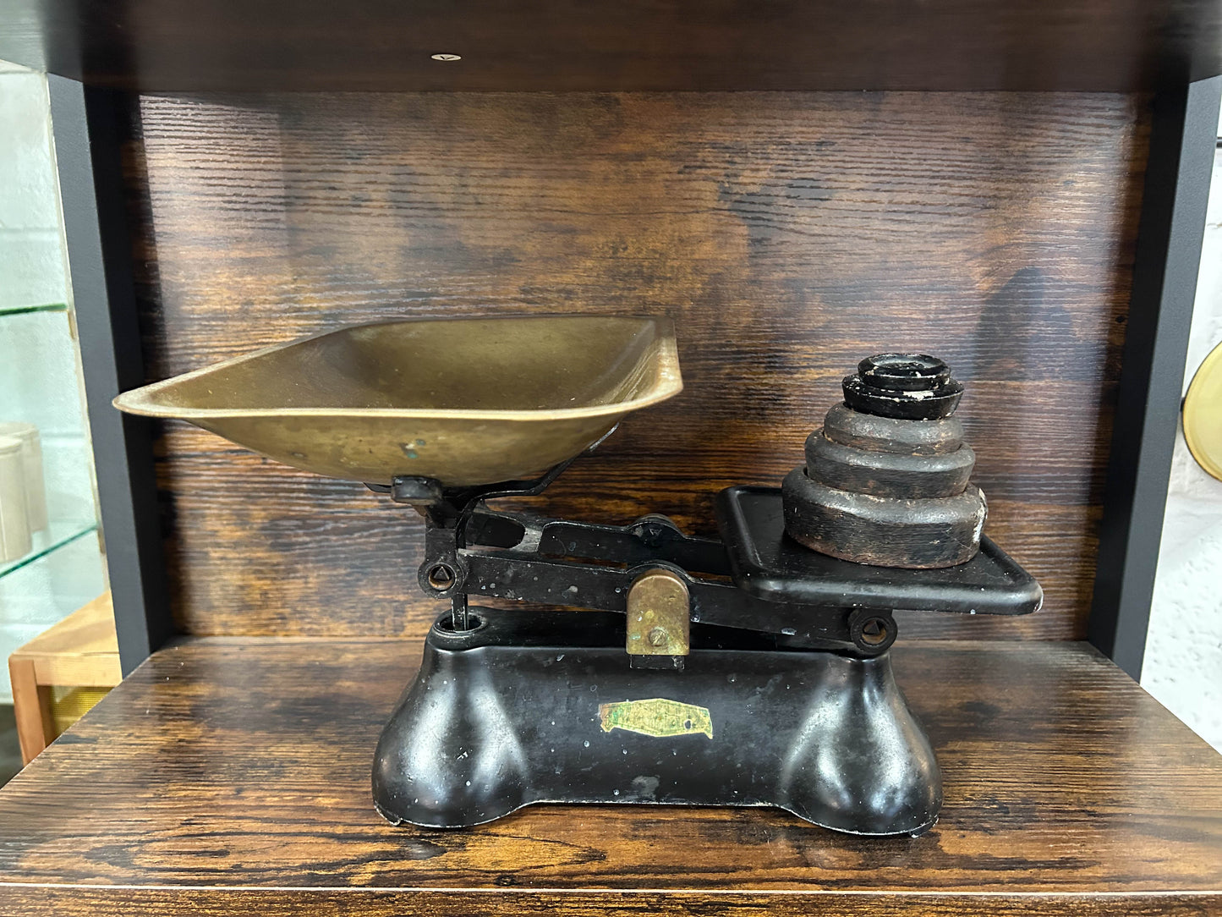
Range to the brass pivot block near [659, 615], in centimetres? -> 49.6 centimetres or so.
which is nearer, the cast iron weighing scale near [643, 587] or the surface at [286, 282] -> The cast iron weighing scale near [643, 587] is closest.
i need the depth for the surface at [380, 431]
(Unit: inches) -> Its depth is about 16.6 inches.
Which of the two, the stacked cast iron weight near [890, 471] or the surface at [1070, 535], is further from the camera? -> The surface at [1070, 535] is the farther one.
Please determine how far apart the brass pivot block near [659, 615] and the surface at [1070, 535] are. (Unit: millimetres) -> Just about 290 millimetres.
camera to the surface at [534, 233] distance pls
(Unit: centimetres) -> It's roughly 63.2 centimetres from the lens.
